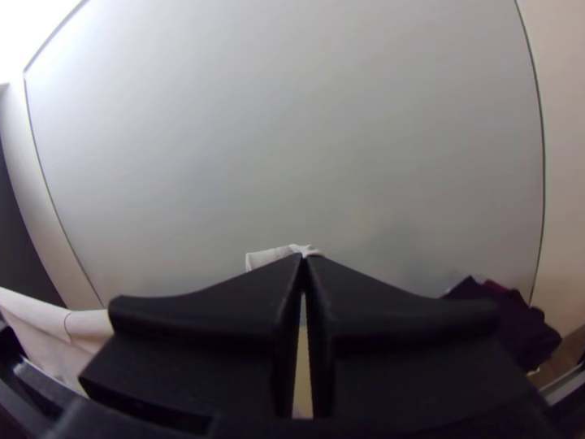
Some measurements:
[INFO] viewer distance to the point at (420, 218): 27 in
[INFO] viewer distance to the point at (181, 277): 36 in
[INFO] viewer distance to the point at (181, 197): 31 in
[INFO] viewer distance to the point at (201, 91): 26 in
